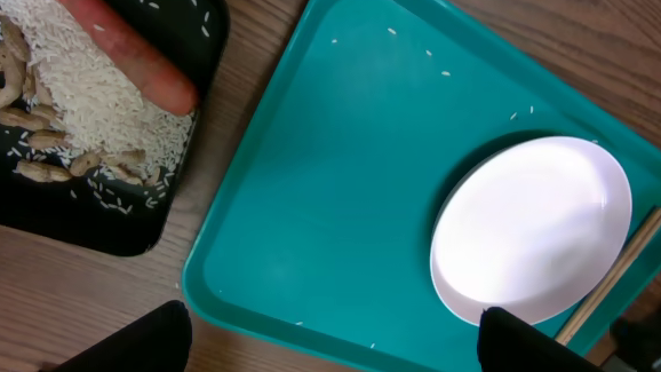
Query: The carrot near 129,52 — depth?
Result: 8.6 in
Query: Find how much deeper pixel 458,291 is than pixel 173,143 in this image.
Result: 3.4 in
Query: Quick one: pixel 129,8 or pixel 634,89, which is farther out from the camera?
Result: pixel 634,89
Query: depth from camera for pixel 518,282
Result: 14.1 in
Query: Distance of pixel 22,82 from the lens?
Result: 9.1 in
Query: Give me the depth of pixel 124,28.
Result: 8.6 in
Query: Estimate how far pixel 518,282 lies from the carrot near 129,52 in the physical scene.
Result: 14.7 in
